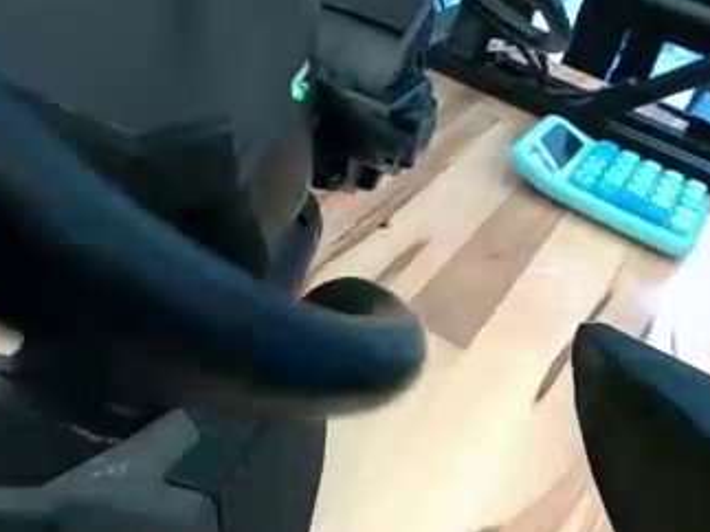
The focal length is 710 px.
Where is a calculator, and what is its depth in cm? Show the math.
Position in the image: (638, 196)
Edge pixels: (518, 143), (702, 226)
Span in the image = sqrt((702 - 518)^2 + (226 - 143)^2) = 202 px
True span: about 15.4 cm
Depth = focal length * true span / span in the image = 710 * 15.4 / 202 = 54.1 cm
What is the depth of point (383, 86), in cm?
22.5
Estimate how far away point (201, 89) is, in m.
0.120
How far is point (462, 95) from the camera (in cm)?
70.3
